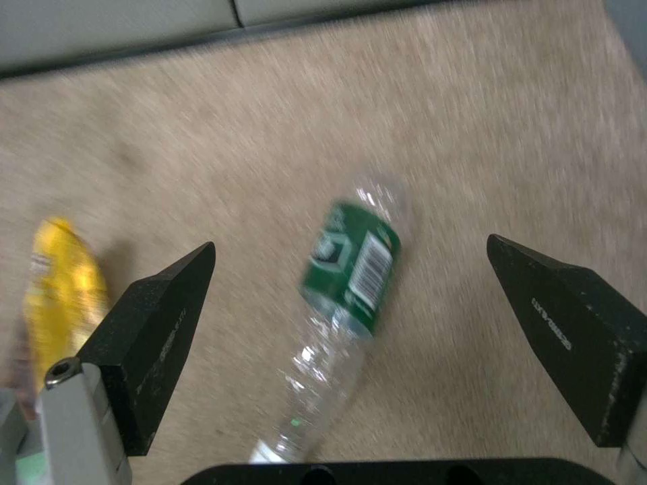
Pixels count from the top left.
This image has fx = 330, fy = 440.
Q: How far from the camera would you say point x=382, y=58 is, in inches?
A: It's roughly 13.6 inches from the lens.
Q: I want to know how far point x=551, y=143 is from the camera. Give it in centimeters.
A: It's 29.1 centimeters away.
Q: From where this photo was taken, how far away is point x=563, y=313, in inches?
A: Looks like 3.4 inches.
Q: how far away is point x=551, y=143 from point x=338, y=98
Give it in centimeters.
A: Just about 19.9 centimeters.
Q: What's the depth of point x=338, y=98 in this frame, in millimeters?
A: 335 millimeters from the camera.
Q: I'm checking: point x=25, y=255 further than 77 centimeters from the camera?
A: nope
